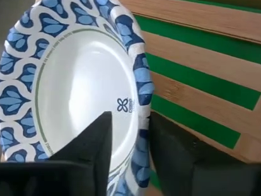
Q1. Along the tool's pointing axis, how far past the tip is the white blue-patterned paper bowl at 78,89?
a) 7.7 centimetres b) 5.2 centimetres c) 11.5 centimetres d) 3.5 centimetres
A1. a

Q2. Horizontally speaking, is the white blue-patterned paper bowl at 78,89 right of the tool tip?
a) No b) Yes
A2. a

